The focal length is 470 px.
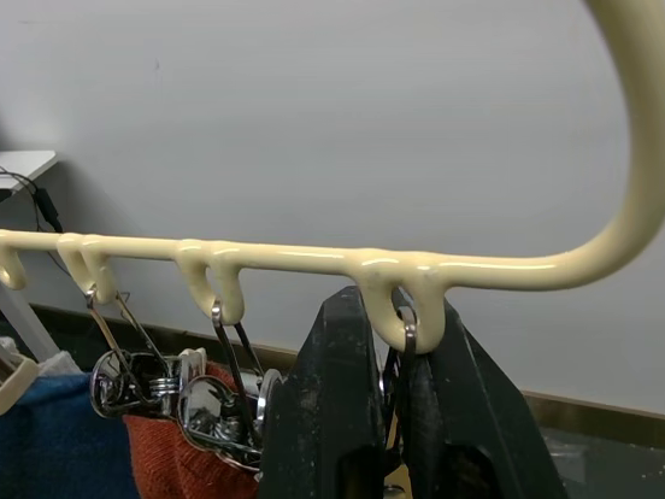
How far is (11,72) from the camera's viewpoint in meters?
0.834

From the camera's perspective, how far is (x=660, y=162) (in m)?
0.061

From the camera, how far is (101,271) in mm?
106

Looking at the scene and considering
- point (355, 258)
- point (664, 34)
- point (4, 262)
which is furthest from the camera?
point (4, 262)

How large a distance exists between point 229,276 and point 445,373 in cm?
4.4

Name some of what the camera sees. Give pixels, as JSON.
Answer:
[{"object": "thin pale-yellow wire clip hanger", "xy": [312, 254]}]

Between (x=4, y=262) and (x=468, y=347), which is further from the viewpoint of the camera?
(x=4, y=262)

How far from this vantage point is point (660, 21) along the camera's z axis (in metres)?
0.054

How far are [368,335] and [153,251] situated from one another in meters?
0.052

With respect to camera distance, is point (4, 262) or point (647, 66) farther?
point (4, 262)

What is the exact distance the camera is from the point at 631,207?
0.066 metres

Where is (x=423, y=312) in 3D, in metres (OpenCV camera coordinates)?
(0.014, 0.010, 0.073)

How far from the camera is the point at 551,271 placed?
0.067 m

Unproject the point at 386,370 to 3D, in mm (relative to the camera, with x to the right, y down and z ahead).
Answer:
(9, 21, 80)

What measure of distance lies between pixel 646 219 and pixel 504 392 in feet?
0.104

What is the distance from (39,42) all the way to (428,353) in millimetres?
955

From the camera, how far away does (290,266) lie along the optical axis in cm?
8.2

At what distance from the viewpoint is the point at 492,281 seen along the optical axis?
68mm
